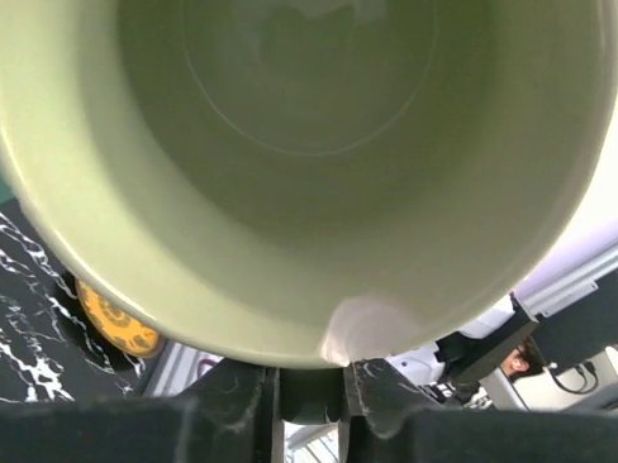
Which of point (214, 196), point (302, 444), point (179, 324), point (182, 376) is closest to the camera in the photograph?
point (179, 324)

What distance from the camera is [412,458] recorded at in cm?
4.3

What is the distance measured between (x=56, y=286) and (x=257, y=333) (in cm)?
55.6

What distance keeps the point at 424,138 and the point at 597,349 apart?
0.97 metres

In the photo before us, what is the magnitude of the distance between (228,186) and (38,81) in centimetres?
4.9

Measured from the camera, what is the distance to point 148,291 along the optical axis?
8.3 centimetres

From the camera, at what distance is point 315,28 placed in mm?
131

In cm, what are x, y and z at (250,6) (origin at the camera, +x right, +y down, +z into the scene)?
(-1.5, -5.7, 12.8)

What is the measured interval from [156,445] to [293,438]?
3.096ft

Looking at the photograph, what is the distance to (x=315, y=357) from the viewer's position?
0.292 feet

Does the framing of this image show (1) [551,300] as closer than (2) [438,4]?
No

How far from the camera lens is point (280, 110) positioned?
0.14 meters

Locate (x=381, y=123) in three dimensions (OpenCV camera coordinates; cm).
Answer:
(1.9, -2.8, 13.0)

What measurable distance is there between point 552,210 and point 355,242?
0.138 ft

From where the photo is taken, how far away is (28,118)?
0.07 metres

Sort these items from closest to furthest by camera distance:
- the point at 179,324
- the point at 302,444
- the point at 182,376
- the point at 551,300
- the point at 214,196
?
the point at 179,324 < the point at 214,196 < the point at 182,376 < the point at 551,300 < the point at 302,444

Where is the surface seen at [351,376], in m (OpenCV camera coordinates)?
(0.008, 0.029, 0.096)

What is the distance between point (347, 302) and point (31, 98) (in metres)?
0.06

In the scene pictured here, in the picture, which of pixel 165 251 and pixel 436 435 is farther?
pixel 165 251

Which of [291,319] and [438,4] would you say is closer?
[291,319]

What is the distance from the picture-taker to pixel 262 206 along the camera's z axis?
11.6cm

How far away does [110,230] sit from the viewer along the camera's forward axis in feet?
0.27

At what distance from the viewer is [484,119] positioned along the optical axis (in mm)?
96
